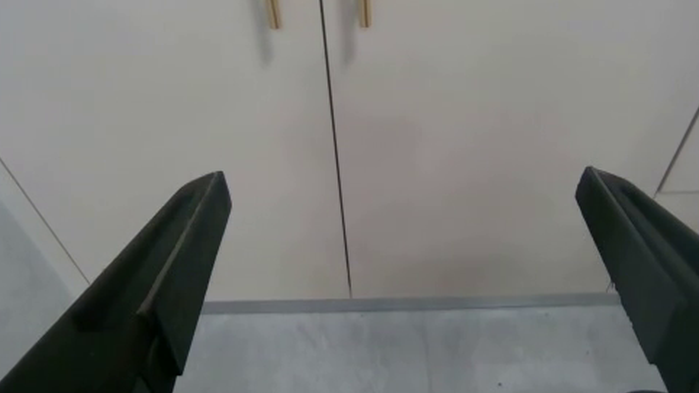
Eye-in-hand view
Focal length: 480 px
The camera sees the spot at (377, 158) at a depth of 53.9 cm.
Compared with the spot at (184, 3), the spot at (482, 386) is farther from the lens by 29.4 cm.
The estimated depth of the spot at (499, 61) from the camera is 45.6 cm.
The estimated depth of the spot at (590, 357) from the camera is 74.2 cm.
